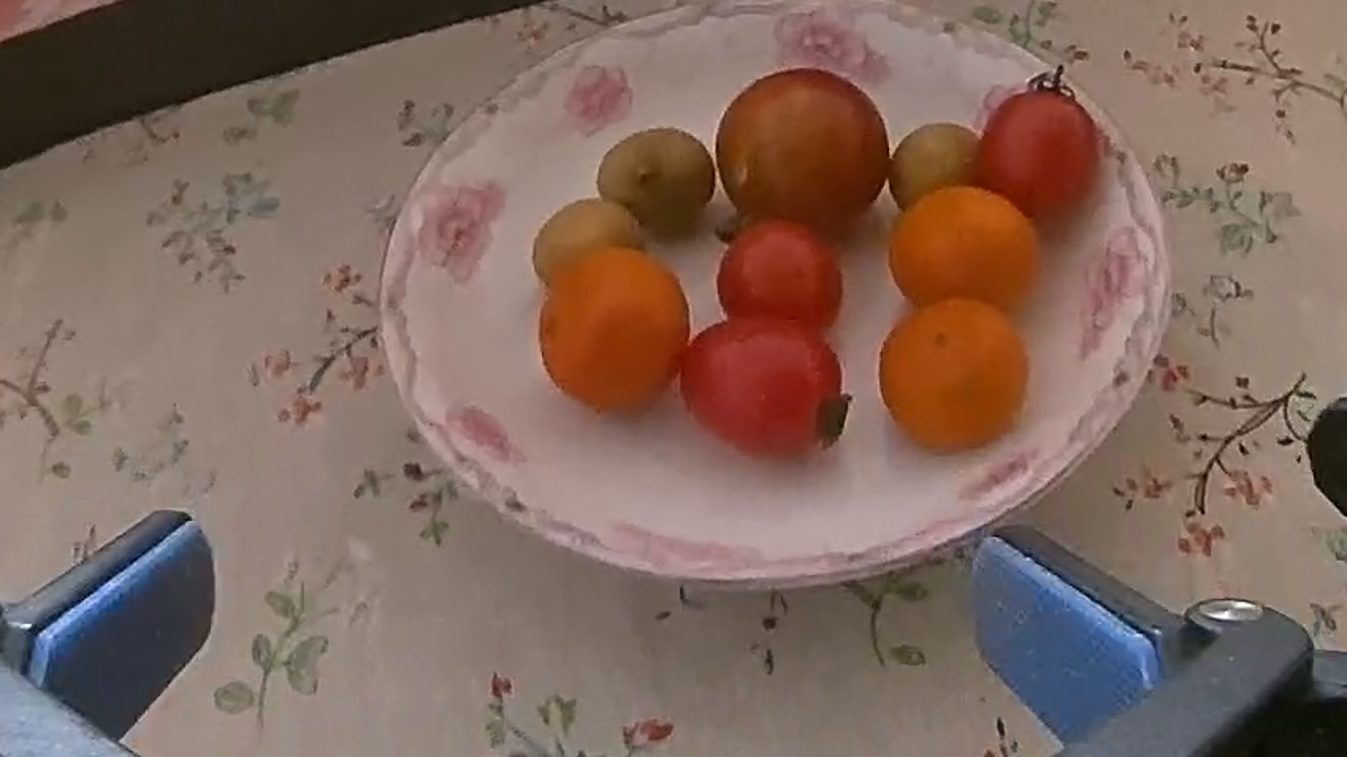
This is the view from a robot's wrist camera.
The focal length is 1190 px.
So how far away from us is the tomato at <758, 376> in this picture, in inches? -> Roughly 9.6 in.
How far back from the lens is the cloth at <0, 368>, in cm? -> About 32.3 cm.
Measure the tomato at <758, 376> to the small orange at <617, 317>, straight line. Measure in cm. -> Approximately 3.4 cm.
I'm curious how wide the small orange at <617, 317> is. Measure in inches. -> I'd estimate 1.3 in.
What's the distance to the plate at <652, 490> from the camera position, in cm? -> I'd estimate 25.2 cm.
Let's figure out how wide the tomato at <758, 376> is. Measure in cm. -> 3.4 cm, roughly.
